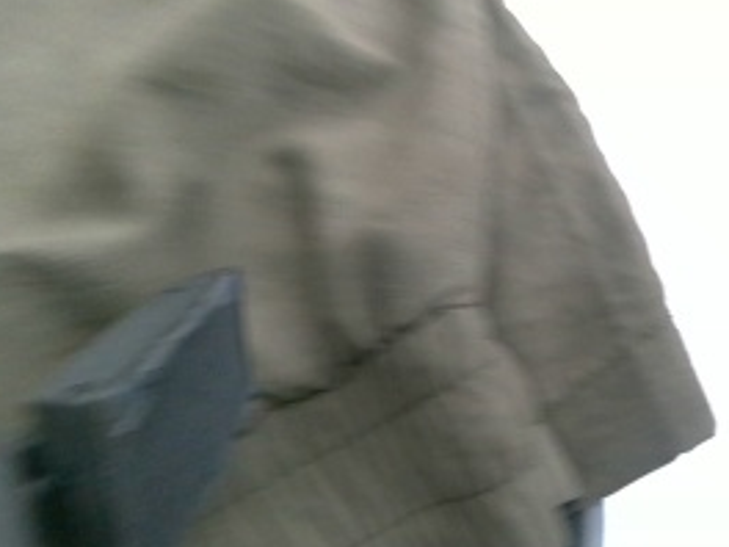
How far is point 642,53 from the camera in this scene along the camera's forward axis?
33.3cm

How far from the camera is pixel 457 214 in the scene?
0.12m

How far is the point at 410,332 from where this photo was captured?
0.12m

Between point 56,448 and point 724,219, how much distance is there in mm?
308

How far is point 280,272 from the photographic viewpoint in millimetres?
126

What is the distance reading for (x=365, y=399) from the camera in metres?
0.12

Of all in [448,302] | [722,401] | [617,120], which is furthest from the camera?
[617,120]

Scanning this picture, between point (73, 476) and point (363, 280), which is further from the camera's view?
point (363, 280)

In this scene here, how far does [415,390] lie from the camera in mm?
120

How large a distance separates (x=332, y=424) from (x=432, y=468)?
2.3cm

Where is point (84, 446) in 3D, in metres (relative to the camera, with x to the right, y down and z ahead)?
(-0.027, 0.017, 0.061)

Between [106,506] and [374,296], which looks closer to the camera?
[106,506]

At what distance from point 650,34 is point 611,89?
6.6cm

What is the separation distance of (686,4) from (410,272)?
362 millimetres

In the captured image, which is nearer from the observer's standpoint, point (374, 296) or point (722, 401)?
point (374, 296)

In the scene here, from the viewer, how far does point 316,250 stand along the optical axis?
126mm

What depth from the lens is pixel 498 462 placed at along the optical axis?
0.377 ft

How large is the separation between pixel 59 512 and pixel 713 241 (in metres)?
0.29

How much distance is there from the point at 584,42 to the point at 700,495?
0.24 meters

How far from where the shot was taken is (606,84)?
313 mm

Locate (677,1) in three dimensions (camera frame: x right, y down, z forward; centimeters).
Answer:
(20.2, -17.6, 36.7)

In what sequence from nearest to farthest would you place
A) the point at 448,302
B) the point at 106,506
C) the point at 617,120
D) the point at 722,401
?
the point at 106,506, the point at 448,302, the point at 722,401, the point at 617,120

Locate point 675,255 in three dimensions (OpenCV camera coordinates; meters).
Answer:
(0.145, -0.009, 0.265)
